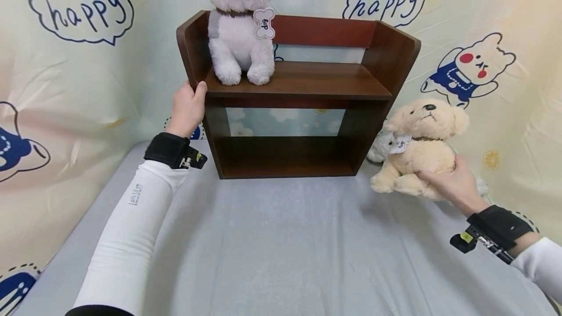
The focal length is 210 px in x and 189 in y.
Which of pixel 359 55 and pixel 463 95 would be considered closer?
pixel 359 55

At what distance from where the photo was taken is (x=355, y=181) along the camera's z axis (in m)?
0.604

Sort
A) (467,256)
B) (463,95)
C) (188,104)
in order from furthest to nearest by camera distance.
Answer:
(463,95) > (467,256) > (188,104)

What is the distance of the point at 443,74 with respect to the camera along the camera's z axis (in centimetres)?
61.4

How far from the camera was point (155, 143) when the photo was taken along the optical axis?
12.20 inches

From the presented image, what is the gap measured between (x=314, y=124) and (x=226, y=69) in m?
0.402

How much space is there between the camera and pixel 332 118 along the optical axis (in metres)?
0.705

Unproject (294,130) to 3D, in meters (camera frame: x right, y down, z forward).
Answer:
(0.019, -0.108, 0.734)

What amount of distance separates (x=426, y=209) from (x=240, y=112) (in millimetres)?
632

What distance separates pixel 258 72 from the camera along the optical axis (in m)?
0.398

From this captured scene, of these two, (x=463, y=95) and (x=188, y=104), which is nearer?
(x=188, y=104)

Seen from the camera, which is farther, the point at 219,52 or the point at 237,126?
the point at 237,126

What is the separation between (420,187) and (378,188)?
0.075m

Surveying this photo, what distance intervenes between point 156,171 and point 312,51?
474mm

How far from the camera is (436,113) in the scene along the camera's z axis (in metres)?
0.374

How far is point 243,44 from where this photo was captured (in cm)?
36.6

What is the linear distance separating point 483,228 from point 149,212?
49.6cm

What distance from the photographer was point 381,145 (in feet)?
2.158

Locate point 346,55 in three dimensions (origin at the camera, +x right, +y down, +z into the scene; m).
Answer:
(0.152, -0.301, 0.546)

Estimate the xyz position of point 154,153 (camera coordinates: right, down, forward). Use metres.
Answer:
(-0.198, -0.006, 0.303)

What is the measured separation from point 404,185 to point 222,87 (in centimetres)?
41.4

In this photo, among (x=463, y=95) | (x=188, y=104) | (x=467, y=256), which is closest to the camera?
(x=188, y=104)

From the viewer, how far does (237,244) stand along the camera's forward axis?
453 mm
